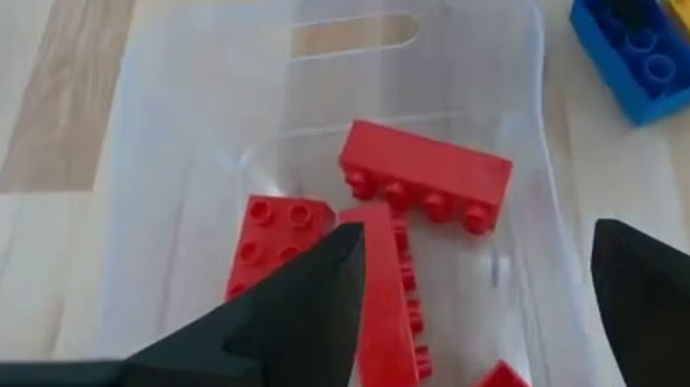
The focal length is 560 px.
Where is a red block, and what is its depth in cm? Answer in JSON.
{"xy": [406, 167], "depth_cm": 21.2}
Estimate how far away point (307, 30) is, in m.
0.283
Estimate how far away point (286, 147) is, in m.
0.258
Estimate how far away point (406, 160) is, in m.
0.213
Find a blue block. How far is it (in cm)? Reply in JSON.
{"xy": [651, 67], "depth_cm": 24.3}
